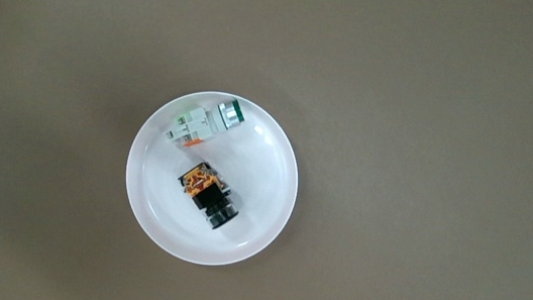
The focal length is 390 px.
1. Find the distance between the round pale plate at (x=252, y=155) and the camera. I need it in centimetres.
41.6 cm or so.
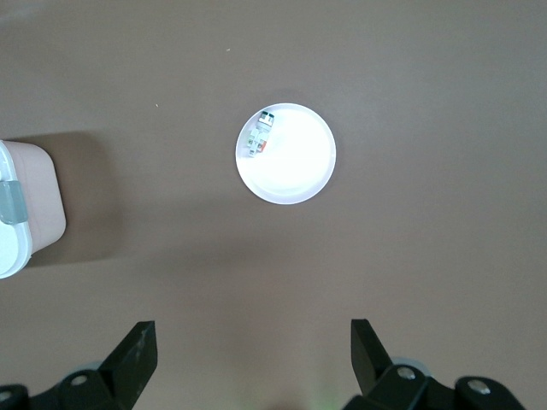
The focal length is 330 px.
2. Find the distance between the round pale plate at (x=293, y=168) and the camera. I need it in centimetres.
62.4 cm or so.
